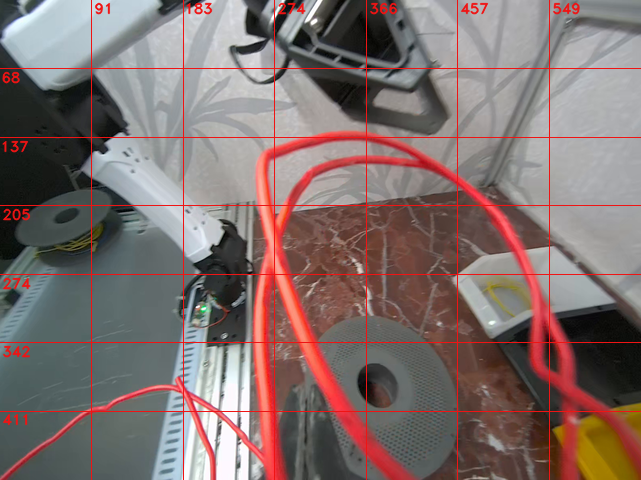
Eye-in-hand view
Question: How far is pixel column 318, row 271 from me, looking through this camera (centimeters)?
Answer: 60.1 cm

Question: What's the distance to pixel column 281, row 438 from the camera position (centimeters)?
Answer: 6.8 cm

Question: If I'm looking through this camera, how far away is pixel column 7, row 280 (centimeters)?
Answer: 56.8 cm

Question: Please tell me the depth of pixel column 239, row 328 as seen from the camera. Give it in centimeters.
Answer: 49.2 cm

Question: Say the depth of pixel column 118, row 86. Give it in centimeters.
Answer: 55.4 cm

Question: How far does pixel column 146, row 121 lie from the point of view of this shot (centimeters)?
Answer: 60.7 cm

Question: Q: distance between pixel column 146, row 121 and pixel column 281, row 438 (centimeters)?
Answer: 73.6 cm

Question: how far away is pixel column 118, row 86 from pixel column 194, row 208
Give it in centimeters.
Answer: 37.8 cm

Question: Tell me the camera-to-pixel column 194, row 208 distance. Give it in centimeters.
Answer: 41.7 cm

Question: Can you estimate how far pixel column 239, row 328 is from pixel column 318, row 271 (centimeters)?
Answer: 20.0 cm

